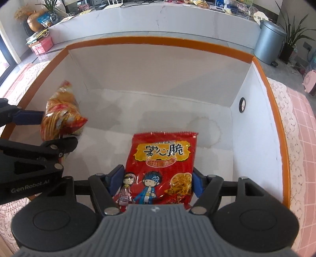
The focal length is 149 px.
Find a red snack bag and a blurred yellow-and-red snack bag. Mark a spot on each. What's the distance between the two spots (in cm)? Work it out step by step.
Red snack bag: at (163, 164), depth ≈ 12.5 cm
Blurred yellow-and-red snack bag: at (61, 116), depth ≈ 13.3 cm
Offset in the image plane ≈ 11.6 cm
Depth offset = 13.3 − 12.5 = 0.8 cm
Distance = √(offset in the image plane² + depth offset²) = √(11.6² + 0.8²) = 11.6 cm
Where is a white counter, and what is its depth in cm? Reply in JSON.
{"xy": [158, 17], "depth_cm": 110.6}
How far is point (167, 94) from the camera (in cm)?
25.3
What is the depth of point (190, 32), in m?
1.182
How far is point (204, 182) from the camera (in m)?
0.095
